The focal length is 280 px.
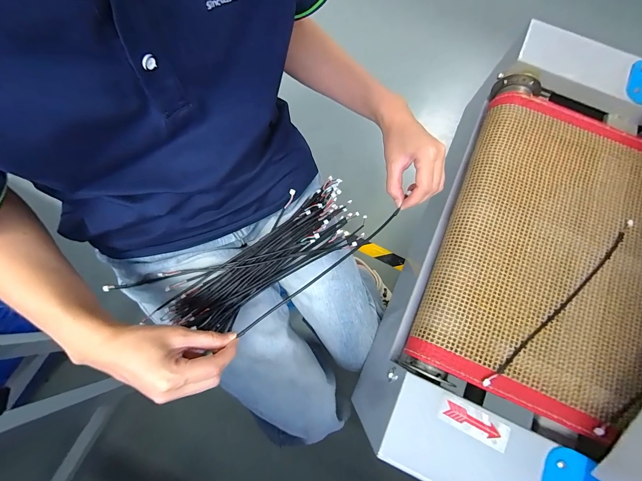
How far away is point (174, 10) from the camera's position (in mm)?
197

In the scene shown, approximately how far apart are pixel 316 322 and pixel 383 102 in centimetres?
33.8

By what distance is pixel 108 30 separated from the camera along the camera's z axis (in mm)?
177

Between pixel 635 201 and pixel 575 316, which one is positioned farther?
pixel 635 201

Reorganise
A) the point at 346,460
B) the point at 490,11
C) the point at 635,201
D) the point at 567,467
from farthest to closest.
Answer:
the point at 490,11
the point at 346,460
the point at 635,201
the point at 567,467

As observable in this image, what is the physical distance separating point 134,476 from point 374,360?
69.5cm

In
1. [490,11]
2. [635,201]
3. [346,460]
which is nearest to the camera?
[635,201]

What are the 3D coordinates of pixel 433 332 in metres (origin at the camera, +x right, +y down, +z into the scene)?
(0.128, 0.105, 0.321)

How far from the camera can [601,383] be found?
309 mm

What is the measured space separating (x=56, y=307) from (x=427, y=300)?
0.38 m

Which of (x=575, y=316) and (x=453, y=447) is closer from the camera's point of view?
(x=453, y=447)

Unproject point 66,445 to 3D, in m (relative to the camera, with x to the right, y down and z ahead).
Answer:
(-0.599, 0.483, 0.659)

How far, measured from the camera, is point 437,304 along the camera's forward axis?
33.2cm

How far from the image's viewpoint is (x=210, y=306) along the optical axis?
368mm

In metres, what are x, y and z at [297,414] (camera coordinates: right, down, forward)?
(-0.034, 0.251, 0.404)

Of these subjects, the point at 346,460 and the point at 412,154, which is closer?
the point at 412,154

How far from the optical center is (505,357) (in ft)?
1.02

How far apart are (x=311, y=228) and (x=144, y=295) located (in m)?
0.24

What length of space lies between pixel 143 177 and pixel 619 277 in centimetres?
54.6

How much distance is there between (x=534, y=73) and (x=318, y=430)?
60.8 centimetres

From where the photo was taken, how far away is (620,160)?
1.222 ft

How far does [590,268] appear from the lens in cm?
34.1

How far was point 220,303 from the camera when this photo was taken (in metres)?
0.37
